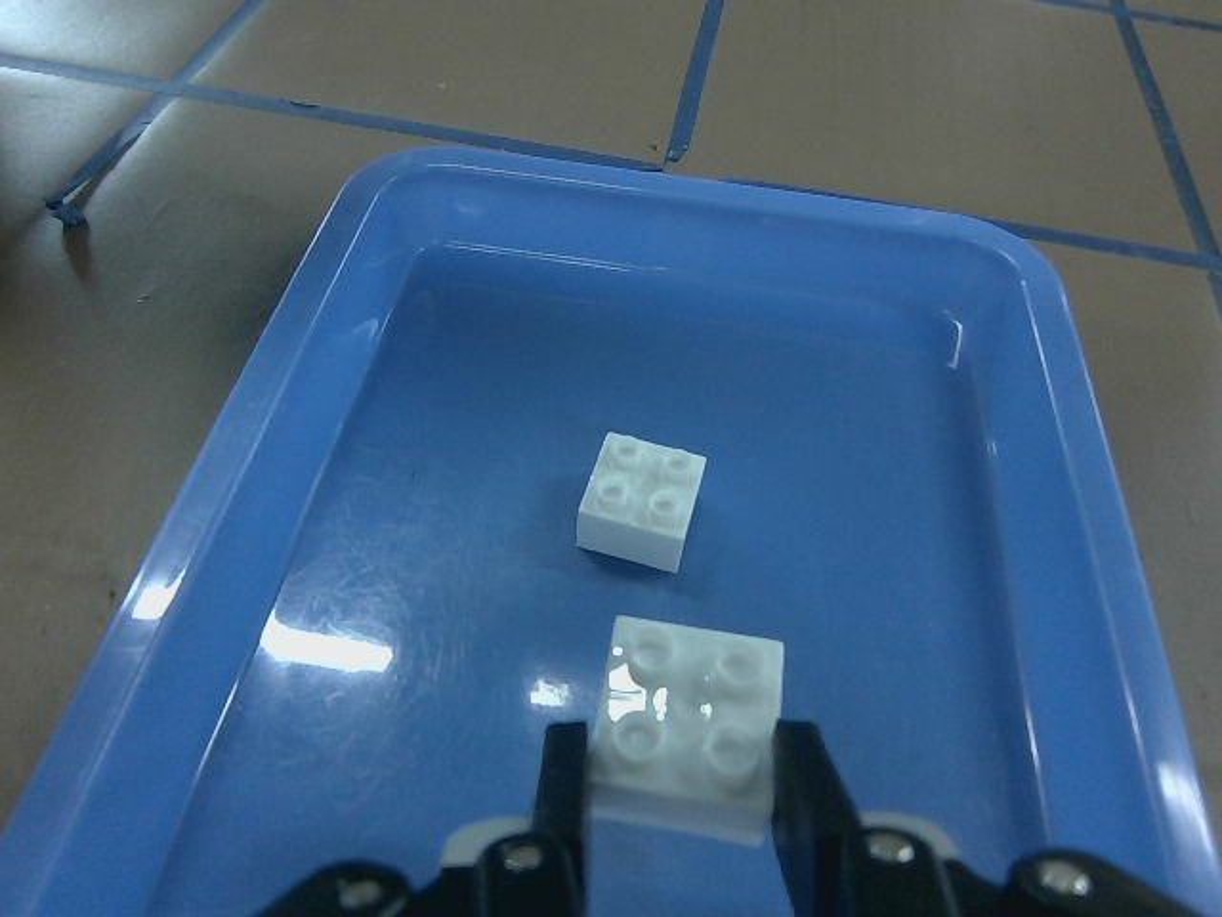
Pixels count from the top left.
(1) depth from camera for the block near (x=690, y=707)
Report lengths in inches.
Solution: It's 6 inches away.
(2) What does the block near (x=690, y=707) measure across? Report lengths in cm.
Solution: Somewhere near 3 centimetres.
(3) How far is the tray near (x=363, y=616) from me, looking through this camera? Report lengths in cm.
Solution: 26 centimetres or so.
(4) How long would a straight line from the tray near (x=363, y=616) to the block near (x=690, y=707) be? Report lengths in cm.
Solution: It's about 13 centimetres.
